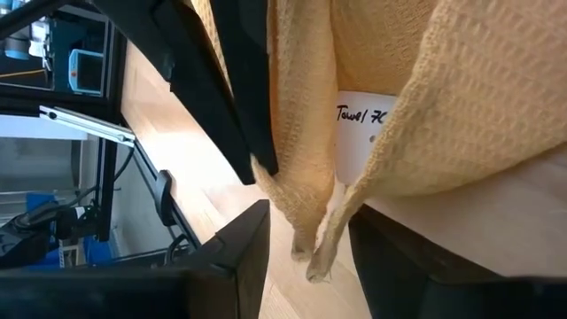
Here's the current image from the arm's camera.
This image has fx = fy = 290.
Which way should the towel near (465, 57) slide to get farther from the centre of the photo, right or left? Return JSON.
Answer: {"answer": "right"}
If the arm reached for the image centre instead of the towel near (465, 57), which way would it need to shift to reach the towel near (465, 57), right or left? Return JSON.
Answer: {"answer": "right"}
